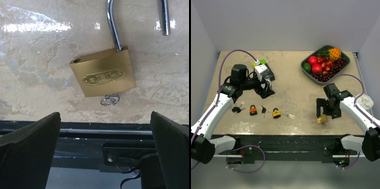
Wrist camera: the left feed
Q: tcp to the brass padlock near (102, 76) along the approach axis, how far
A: 48mm
